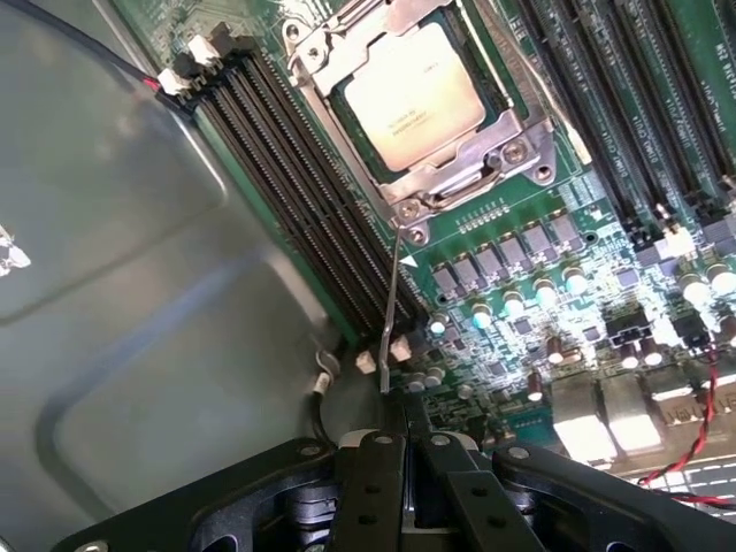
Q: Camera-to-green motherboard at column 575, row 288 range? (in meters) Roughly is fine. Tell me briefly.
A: Maybe 0.18m.
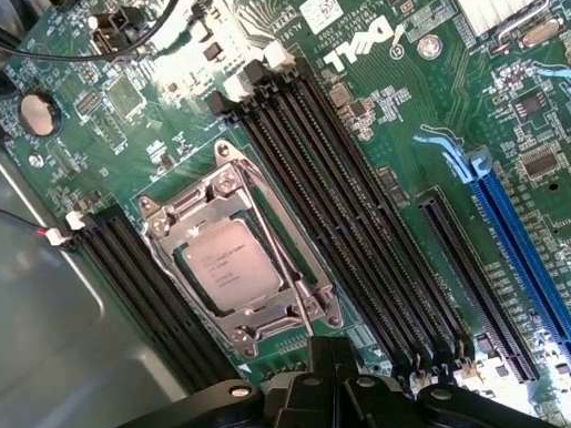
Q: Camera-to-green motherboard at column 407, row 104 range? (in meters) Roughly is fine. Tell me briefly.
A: Maybe 0.16m.
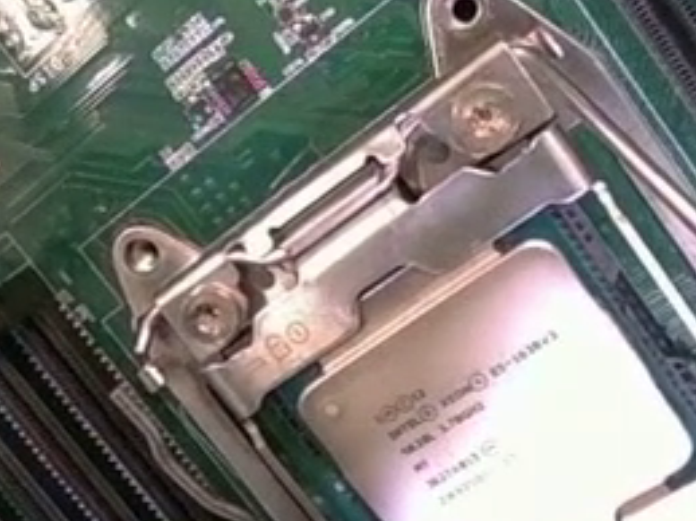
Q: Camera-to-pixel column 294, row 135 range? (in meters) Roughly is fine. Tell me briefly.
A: Maybe 0.15m.
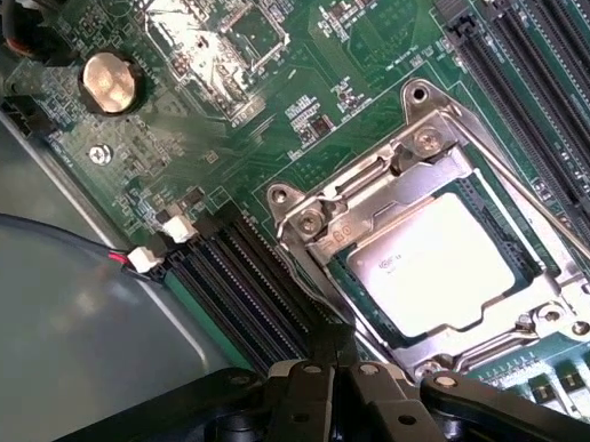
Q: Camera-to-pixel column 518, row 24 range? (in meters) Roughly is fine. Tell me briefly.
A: Maybe 0.12m.
